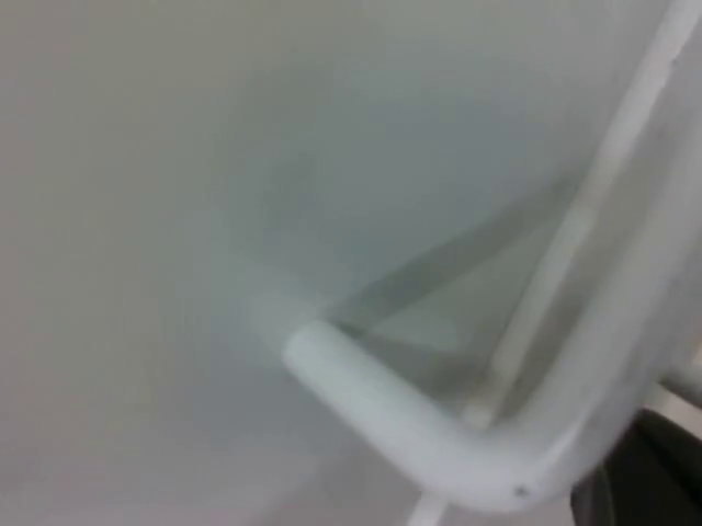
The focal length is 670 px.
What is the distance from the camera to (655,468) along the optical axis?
96 millimetres

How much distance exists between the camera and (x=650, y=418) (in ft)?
0.371

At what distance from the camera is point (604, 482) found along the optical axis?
9.9 cm
